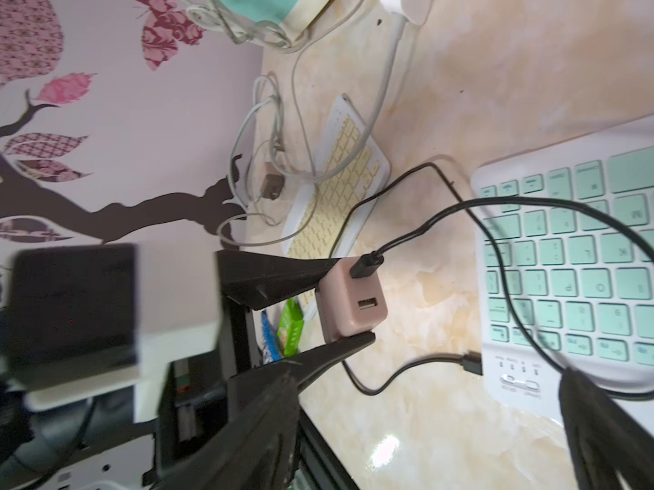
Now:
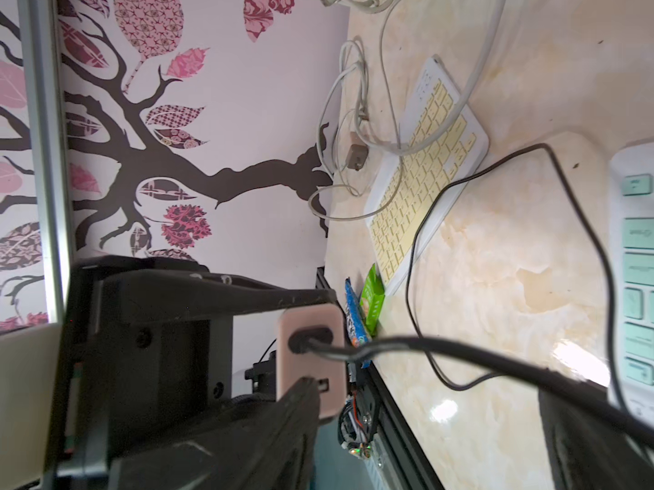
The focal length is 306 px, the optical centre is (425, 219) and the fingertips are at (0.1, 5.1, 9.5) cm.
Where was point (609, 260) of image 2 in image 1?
[476, 252]
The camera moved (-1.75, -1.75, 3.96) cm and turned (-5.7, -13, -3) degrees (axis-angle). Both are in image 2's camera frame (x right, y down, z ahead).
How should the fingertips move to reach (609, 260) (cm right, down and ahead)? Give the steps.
Same point in image 1: (476, 252)
Lens distortion: small
Without the rotation = (476, 252) rotated by (5.7, 13, 3) degrees = (550, 227)
Disparity in x = 550 - 609 = -59 px
Pixels from centre = 550 - 425 = 125 px
Depth = (focal length * move right - pixels from centre * move ahead) / disparity = (306 * (-1.75) - 125 * 3.96) / (-59) = (-535.5 - 495) / (-59) = -1030.5 / (-59) = 17.5 cm
Right of the camera = (x - centre x) * depth / focal length = (609 - 425) * 17.5 / 306 = 10.5 cm
Down from the camera = (y - centre y) * depth / focal length = (260 - 219) * 17.5 / 306 = 2.3 cm
From the fingertips = (right, down, depth) - fingertips = (10.5, 2.3, 17.5) - (0.1, 5.1, 9.5) = (10.4, -2.8, 8.0) cm
Would the fingertips close on that exact spot? no
